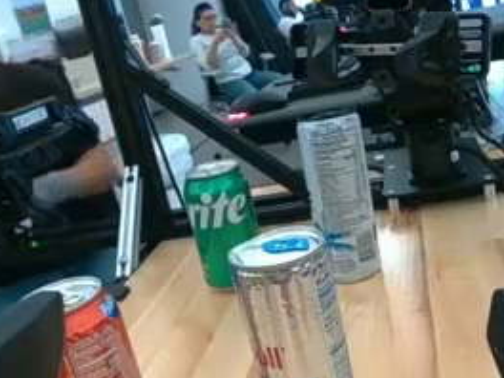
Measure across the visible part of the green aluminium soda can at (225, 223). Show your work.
Physical size ≈ 6.1 cm
Edges: (192, 232), (254, 217)
Apparent size = sqrt((254 - 192)^2 + (232 - 217)^2) = 64 px
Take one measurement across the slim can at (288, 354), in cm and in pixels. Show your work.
Physical size ≈ 5.0 cm
Edges: (256, 362), (345, 342)
Apparent size = sqrt((345 - 256)^2 + (362 - 342)^2) = 91 px
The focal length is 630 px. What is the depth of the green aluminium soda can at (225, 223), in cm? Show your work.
Distance from the camera = focal length * physical size / apparent size = 630 * 6.1 / 64 = 60.0 cm
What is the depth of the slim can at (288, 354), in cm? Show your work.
Distance from the camera = focal length * physical size / apparent size = 630 * 5.0 / 91 = 34.6 cm
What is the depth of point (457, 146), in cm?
73.5
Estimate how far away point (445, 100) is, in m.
0.696
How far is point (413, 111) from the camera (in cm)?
71.1
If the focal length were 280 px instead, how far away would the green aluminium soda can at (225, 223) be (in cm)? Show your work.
Distance from the camera = focal length * physical size / apparent size = 280 * 6.1 / 64 = 26.7 cm
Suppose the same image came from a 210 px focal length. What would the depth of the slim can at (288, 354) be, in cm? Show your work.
Distance from the camera = focal length * physical size / apparent size = 210 * 5.0 / 91 = 11.5 cm
